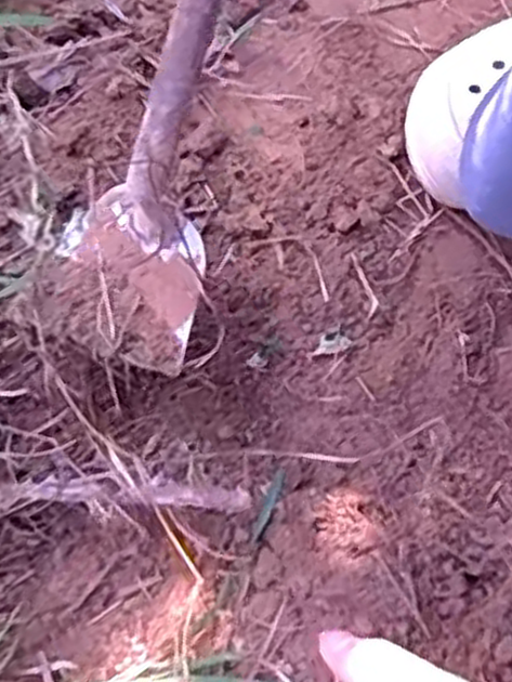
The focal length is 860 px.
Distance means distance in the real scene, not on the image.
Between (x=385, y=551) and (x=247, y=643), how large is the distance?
0.285 ft

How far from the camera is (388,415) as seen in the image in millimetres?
499

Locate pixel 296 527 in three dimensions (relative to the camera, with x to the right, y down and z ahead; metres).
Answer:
(0.023, 0.102, 0.490)

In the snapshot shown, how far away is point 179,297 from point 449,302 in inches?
7.01

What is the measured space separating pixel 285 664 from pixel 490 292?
0.236m

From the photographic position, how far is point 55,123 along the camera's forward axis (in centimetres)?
53.4

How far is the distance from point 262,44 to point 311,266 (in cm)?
16.2

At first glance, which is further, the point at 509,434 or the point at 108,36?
the point at 108,36

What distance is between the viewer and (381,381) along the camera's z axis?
0.501m

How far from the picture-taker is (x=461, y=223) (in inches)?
20.56

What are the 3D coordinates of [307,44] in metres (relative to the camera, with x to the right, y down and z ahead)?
(0.034, -0.197, 0.553)

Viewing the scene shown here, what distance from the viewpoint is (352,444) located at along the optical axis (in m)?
0.502

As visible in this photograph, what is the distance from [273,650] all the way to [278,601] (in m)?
0.024

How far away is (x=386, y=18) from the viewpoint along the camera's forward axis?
55.1cm

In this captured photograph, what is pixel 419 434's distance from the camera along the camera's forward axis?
0.499m

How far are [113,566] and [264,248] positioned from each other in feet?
0.649

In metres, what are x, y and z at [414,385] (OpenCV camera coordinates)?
(0.092, 0.025, 0.499)

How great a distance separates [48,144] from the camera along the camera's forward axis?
0.532 meters

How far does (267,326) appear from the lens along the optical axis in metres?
0.517

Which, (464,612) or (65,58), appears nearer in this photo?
(464,612)
